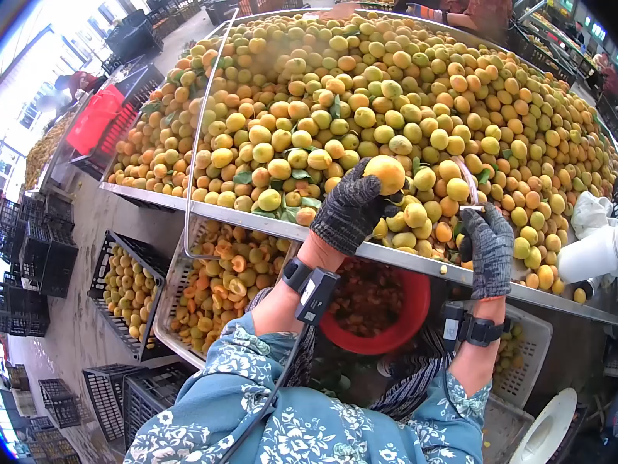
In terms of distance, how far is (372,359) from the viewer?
707 millimetres

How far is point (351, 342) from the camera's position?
56.1cm

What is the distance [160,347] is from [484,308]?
991 mm

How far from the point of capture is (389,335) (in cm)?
56.9

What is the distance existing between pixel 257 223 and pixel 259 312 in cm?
17.4

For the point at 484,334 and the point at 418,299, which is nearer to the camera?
the point at 484,334

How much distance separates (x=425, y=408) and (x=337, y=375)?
1.640ft

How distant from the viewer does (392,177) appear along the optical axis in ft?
0.836

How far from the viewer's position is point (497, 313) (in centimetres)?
21.5

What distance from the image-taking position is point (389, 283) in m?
0.657

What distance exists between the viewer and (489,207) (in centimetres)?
25.3

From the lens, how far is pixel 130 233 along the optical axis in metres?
1.025

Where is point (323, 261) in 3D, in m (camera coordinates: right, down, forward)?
(0.019, 0.039, 0.310)

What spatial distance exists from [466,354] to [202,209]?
1.764 feet

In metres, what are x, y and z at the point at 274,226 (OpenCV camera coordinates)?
(-0.061, -0.010, 0.421)

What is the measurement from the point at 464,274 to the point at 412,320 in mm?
244

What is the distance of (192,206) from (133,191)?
250 mm

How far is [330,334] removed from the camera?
556 millimetres

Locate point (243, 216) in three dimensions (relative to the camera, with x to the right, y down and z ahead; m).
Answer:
(-0.123, -0.030, 0.438)
